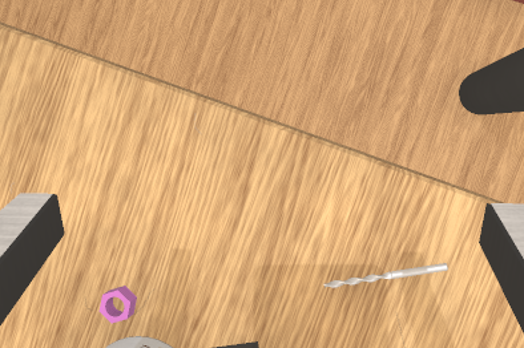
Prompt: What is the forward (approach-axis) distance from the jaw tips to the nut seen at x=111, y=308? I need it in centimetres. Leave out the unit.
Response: 13.0

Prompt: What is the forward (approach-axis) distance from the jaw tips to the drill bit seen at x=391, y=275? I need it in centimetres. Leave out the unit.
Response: 12.3

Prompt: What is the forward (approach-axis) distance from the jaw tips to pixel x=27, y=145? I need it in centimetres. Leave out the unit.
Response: 17.4

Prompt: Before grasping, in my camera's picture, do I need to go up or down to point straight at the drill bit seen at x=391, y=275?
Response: down

